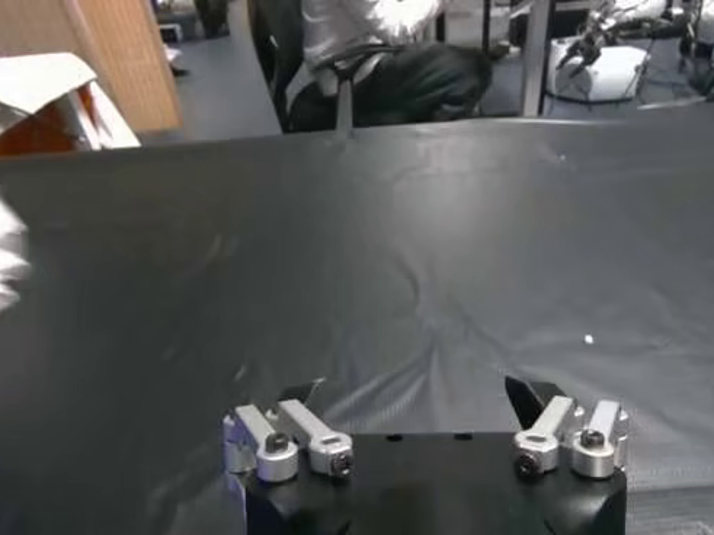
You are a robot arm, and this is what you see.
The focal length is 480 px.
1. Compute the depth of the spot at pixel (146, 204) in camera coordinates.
Approximately 562 millimeters
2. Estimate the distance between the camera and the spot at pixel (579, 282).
Approximately 375 millimeters
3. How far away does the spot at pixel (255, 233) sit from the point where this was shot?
Approximately 491 millimeters
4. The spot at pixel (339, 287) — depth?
Approximately 411 millimeters
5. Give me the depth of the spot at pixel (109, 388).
Approximately 360 millimeters
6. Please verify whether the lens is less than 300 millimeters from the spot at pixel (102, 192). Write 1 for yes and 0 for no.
0
